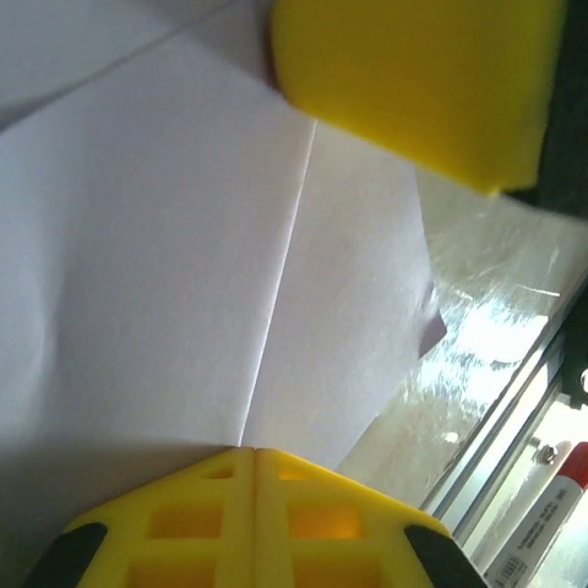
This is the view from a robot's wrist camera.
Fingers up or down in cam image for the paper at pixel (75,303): up
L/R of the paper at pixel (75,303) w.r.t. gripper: left
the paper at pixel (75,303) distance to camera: 6 cm
